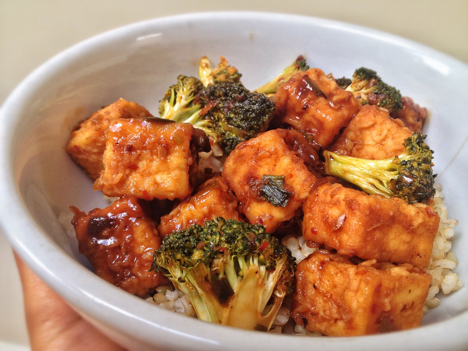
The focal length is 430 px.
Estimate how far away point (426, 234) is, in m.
0.115
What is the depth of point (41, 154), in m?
0.133
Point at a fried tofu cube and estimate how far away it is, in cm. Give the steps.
Position in the image: (357, 296)
Edge pixels: (294, 293), (424, 297)
Size in pixels = √((424 − 294)² + (297 − 293)²) = 130 px
Physical size ≈ 3.2 cm
Distance = focal length × physical size / size in pixels = 430 × 3.2 / 130 = 10.6 cm
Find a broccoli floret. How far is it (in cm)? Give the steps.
Position in the image: (229, 272)
Edge pixels: (161, 246), (288, 293)
Size in pixels = √((288 − 161)² + (293 − 246)²) = 135 px
Physical size ≈ 3.3 cm
Distance = focal length × physical size / size in pixels = 430 × 3.3 / 135 = 10.5 cm
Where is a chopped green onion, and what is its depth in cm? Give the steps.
Position in the image: (274, 190)
Edge pixels: (264, 174), (285, 206)
Size in pixels = √((285 − 264)² + (206 − 174)²) = 38 px
Physical size ≈ 1.1 cm
Distance = focal length × physical size / size in pixels = 430 × 1.1 / 38 = 12.4 cm
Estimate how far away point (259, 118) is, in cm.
13.9
